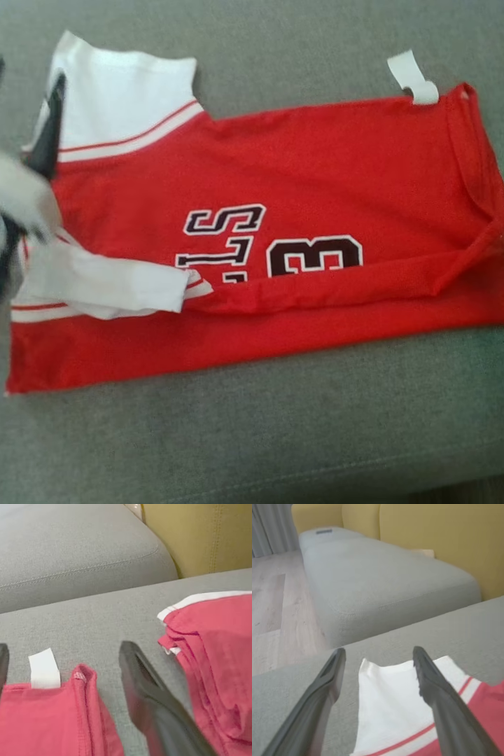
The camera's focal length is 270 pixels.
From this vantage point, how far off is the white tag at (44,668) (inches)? 10 in
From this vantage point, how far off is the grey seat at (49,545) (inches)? 24 in
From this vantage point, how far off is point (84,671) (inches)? 9 in
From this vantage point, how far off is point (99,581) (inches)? 22 in
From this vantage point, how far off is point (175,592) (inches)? 15 in
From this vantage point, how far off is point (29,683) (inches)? 9 in
